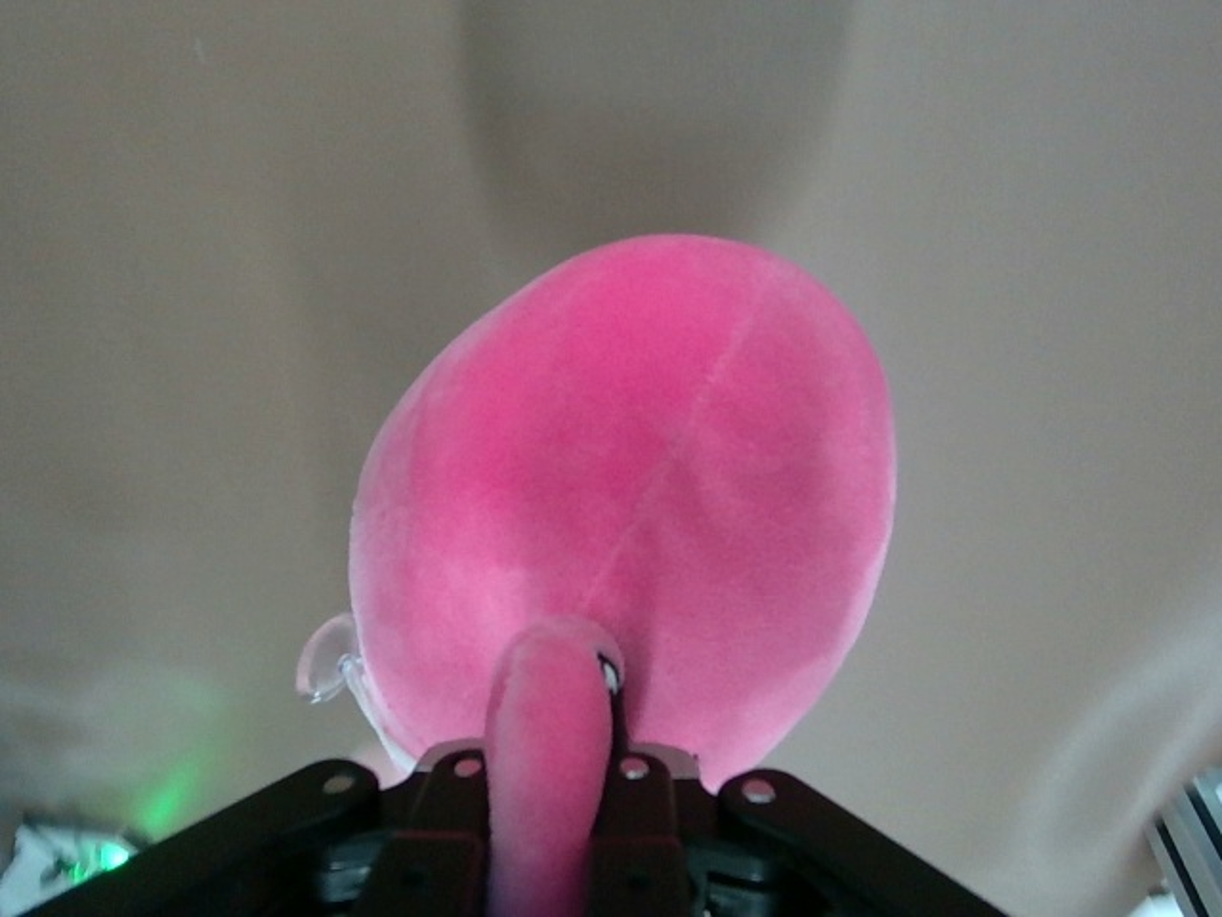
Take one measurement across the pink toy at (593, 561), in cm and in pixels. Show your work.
Real span ≈ 17.1 cm
Endpoints: (386, 734), (864, 338)
Span in pixels = √((864 − 386)² + (734 − 338)²) = 621 px
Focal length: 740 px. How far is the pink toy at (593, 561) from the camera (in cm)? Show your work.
Distance from the camera = focal length × real span / span in pixels = 740 × 17.1 / 621 = 20.4 cm
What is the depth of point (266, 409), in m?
0.49
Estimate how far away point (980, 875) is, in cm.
63.5
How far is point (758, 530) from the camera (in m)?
0.19
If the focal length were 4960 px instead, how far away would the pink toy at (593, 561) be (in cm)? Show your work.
Distance from the camera = focal length × real span / span in pixels = 4960 × 17.1 / 621 = 136.6 cm
